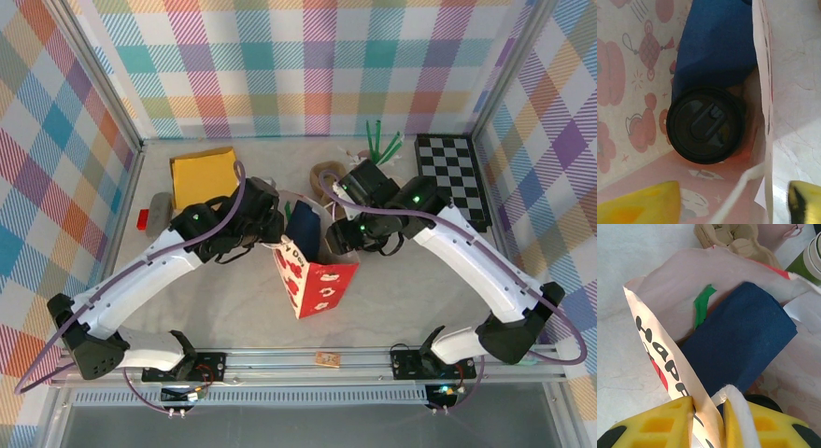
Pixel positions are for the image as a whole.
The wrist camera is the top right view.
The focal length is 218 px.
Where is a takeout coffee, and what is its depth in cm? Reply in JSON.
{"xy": [705, 124], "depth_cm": 23.4}
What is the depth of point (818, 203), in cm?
6.8
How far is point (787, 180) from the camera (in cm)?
34.2
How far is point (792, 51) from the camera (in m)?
0.33
